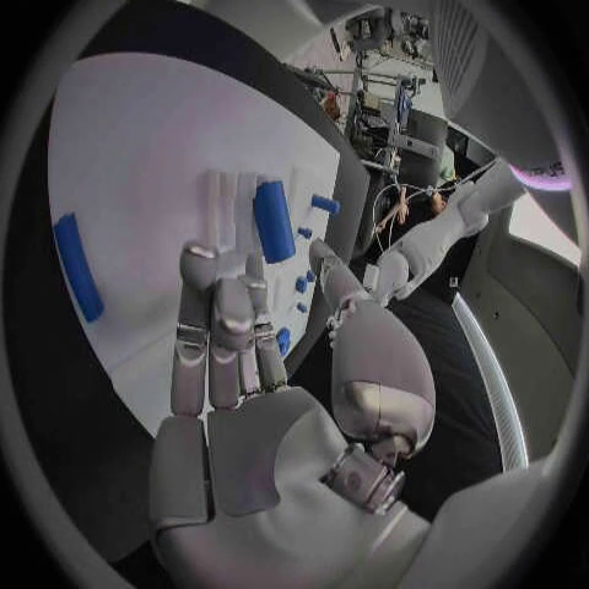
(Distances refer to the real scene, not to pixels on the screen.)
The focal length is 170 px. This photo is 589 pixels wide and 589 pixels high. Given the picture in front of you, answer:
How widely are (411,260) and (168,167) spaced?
18.33 inches

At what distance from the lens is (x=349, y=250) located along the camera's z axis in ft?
2.004

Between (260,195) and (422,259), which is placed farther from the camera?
(422,259)

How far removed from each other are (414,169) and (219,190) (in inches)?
54.33

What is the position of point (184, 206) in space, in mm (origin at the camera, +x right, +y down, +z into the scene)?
(-76, -50, 98)

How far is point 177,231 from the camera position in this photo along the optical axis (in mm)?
100

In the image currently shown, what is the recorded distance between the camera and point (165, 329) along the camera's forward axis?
0.373 ft

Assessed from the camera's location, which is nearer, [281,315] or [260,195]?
[260,195]

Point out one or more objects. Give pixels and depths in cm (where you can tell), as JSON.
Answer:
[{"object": "blue bar", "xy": [77, 265]}, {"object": "blue block", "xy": [274, 221], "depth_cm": 13.9}]

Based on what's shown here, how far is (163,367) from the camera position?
0.395 feet

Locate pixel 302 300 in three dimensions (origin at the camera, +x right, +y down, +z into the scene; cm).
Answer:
(2.6, 1.1, 35.6)

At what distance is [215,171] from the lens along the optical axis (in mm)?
107

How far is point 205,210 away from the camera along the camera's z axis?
11.4cm

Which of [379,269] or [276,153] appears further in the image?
[379,269]

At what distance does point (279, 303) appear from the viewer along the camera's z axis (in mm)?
269

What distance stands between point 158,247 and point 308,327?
1.437 ft

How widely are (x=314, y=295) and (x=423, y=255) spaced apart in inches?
11.58

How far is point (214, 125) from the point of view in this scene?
9.0 centimetres
